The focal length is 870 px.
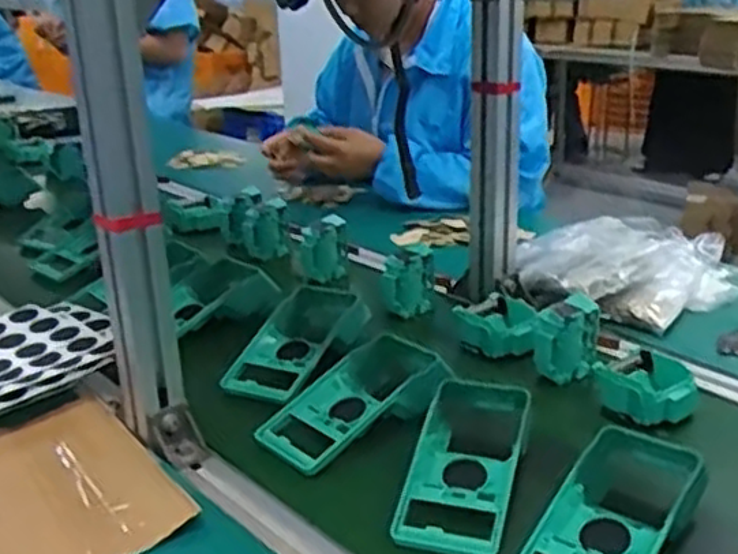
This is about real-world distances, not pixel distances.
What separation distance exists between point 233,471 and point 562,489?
0.930 ft

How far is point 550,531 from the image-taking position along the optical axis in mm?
620

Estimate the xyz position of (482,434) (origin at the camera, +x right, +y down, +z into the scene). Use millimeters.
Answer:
(110, 153, 844)

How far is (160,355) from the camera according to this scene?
73.9 centimetres

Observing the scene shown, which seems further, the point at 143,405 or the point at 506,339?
the point at 506,339

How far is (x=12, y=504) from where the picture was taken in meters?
0.710

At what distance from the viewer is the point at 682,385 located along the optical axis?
0.800 m

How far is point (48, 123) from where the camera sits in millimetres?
2339

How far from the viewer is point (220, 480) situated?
74.0 centimetres

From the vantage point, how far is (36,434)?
32.06 inches

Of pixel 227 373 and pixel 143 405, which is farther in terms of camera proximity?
pixel 227 373

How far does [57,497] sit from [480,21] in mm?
638

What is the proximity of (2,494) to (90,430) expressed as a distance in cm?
10.2

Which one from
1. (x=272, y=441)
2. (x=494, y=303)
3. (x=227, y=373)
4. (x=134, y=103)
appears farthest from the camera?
(x=494, y=303)

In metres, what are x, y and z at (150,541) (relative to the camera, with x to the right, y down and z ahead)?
(-0.162, 0.196, 0.647)

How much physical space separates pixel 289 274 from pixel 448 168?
1.209 ft

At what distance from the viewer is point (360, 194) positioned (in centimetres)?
157.6

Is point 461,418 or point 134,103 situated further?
point 461,418

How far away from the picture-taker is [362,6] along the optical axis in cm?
141.6

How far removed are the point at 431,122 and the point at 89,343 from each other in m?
0.783

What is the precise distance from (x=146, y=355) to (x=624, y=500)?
0.409 m

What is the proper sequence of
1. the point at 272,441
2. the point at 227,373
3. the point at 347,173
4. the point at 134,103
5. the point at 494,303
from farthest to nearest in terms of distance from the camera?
the point at 347,173
the point at 494,303
the point at 227,373
the point at 272,441
the point at 134,103

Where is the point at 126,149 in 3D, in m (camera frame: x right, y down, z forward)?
(-0.195, -0.103, 0.701)
